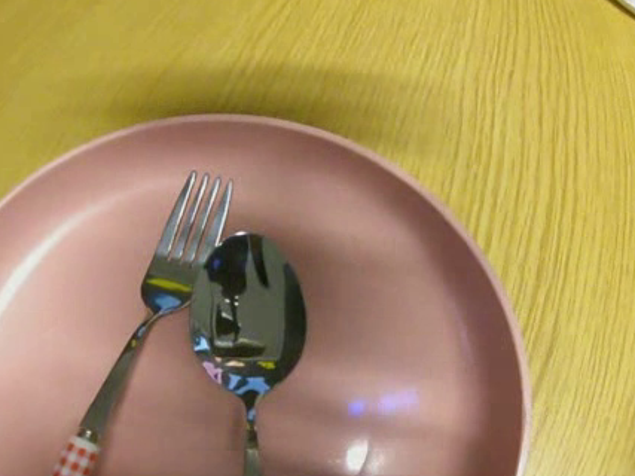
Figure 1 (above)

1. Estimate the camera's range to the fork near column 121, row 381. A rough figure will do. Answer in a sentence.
Its depth is about 14 cm.
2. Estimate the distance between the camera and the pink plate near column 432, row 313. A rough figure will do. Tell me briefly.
Approximately 16 cm.
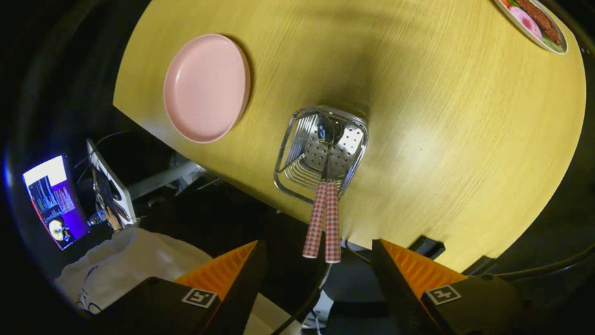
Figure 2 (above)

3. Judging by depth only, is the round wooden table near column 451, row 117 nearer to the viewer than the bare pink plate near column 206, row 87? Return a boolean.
true
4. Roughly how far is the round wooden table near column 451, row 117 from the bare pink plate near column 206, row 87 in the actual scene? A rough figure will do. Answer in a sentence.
The distance is about 39 cm.
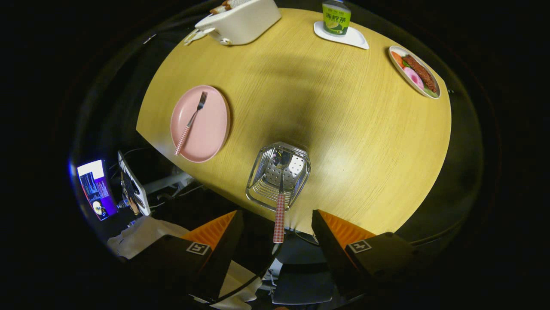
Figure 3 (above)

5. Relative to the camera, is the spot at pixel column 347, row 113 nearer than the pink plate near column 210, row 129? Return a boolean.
true
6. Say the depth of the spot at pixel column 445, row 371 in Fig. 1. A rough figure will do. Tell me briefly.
About 15 cm from the camera.
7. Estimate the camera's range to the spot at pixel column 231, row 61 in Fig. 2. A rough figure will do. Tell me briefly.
Looks like 29 cm.
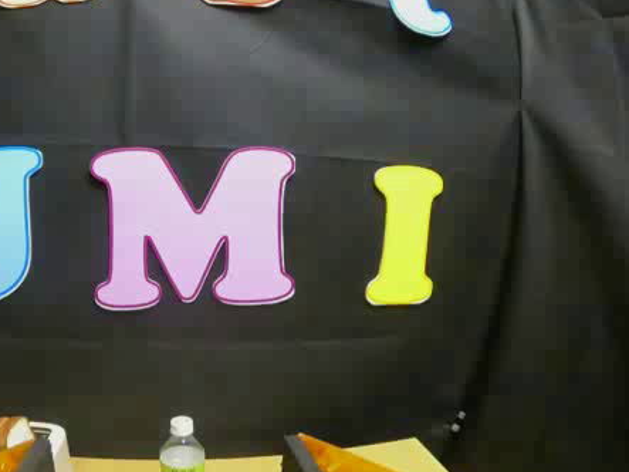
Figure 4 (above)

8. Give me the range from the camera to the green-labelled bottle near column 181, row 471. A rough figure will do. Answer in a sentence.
The camera is 50 cm from the green-labelled bottle near column 181, row 471.
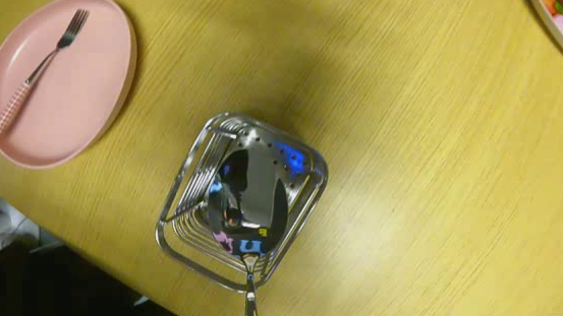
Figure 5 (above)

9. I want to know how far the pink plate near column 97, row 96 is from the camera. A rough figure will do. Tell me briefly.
28 cm or so.
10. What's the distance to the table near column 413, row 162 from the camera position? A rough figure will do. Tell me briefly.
About 28 cm from the camera.
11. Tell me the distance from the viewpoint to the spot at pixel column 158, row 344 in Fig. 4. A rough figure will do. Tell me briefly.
About 77 cm from the camera.
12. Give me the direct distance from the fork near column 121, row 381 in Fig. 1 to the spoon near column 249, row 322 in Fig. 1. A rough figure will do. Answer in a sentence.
I get 5 cm.
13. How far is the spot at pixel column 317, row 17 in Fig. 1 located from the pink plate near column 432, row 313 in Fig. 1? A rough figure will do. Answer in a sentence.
It comes to 19 cm.
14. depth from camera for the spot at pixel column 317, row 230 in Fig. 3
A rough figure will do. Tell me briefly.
About 12 cm.
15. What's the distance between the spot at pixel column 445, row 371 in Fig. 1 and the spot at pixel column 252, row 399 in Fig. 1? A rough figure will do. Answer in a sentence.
The distance is about 6 cm.
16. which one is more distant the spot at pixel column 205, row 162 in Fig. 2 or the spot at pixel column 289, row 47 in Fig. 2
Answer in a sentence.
The more distant is the spot at pixel column 205, row 162 in Fig. 2.
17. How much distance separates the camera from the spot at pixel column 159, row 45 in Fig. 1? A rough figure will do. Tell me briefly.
Somewhere near 23 cm.
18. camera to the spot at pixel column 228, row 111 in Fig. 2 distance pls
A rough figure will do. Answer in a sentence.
I'd estimate 32 cm.
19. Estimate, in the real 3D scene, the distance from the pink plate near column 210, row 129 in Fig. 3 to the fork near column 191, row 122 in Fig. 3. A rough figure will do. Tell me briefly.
7 cm
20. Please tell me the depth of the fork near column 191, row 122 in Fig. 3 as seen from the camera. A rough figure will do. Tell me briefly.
Somewhere near 30 cm.
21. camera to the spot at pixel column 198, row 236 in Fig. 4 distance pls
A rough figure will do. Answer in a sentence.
The camera is 77 cm from the spot at pixel column 198, row 236 in Fig. 4.
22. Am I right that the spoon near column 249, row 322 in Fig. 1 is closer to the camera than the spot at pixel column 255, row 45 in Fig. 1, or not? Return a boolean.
true
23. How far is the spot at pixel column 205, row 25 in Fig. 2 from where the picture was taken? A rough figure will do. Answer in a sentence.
I'd estimate 29 cm.
